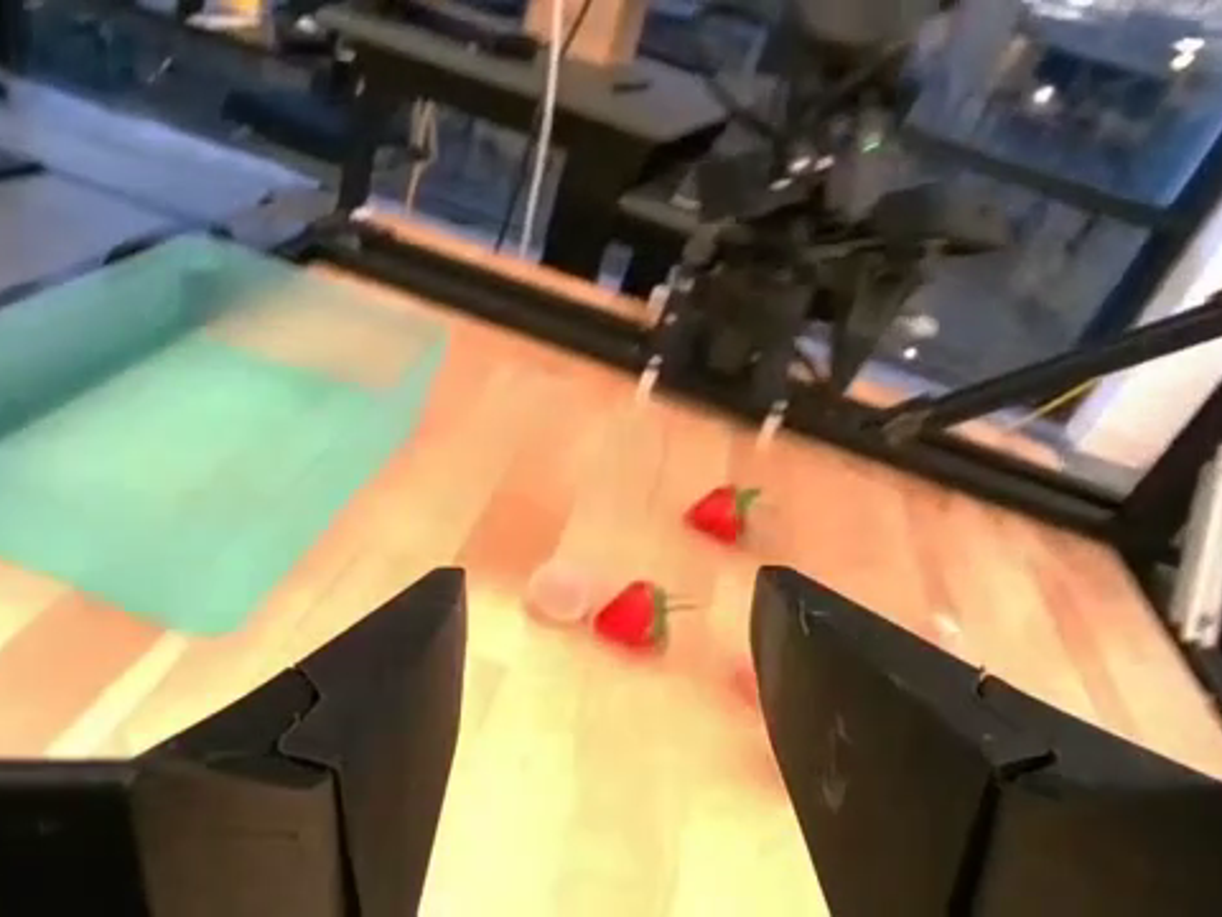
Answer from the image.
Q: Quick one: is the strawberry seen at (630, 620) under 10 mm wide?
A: no
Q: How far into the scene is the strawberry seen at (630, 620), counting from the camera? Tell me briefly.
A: The z-distance from the camera to the strawberry seen at (630, 620) is 41.4 cm.
